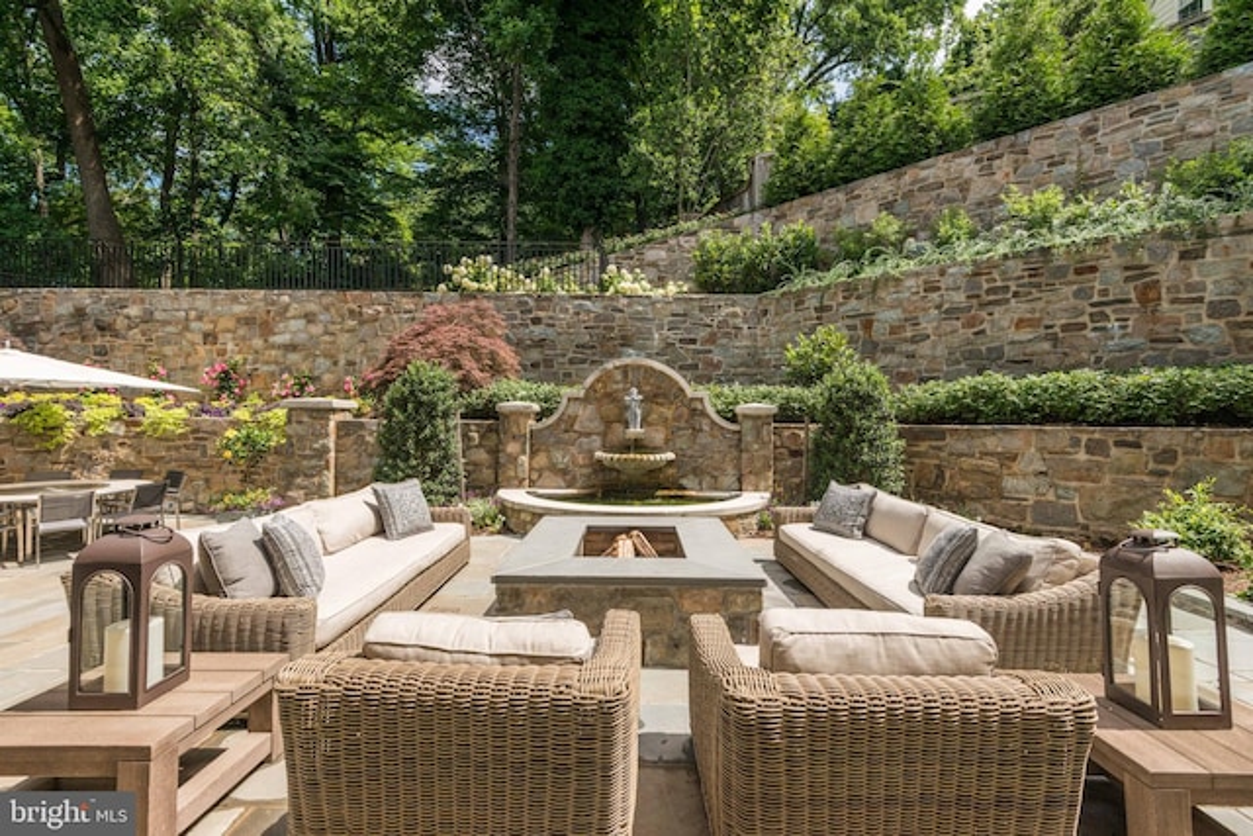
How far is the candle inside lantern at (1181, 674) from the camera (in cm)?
217.2
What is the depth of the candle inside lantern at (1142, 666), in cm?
224.2
